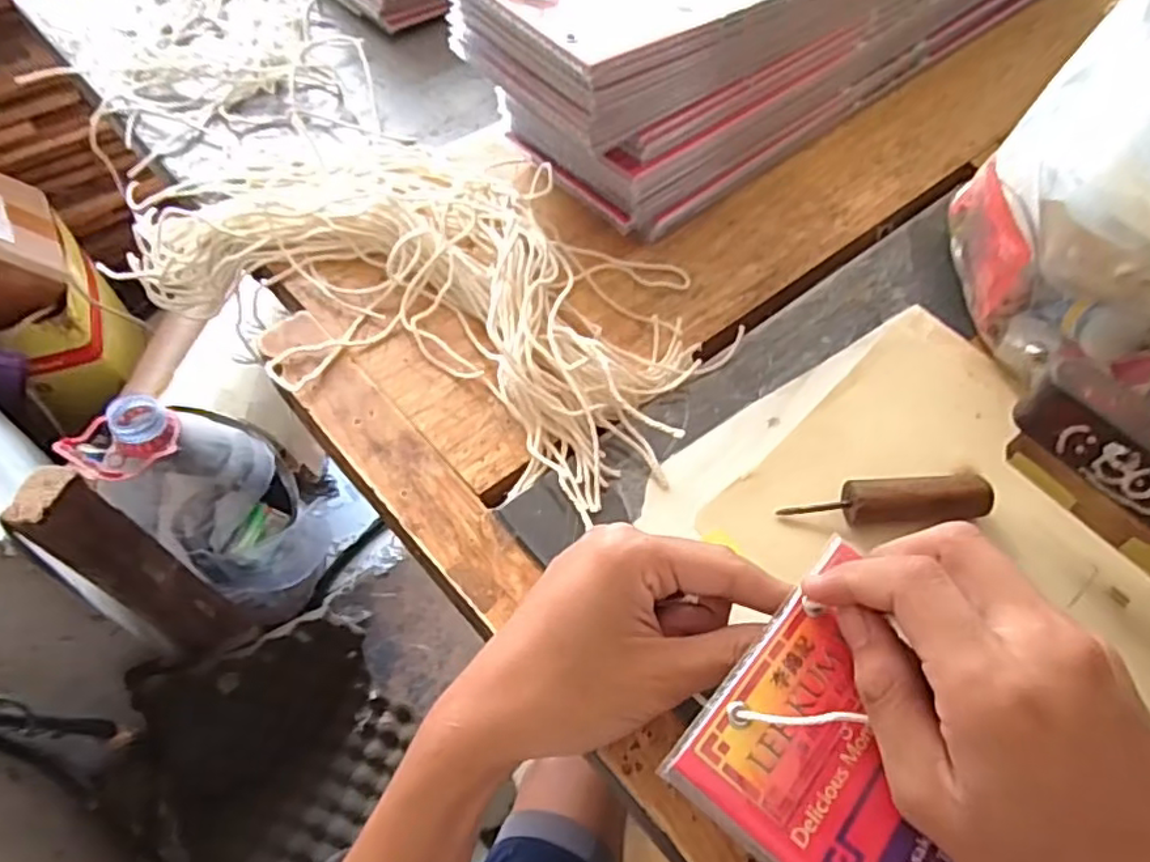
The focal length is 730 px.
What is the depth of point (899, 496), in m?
0.328
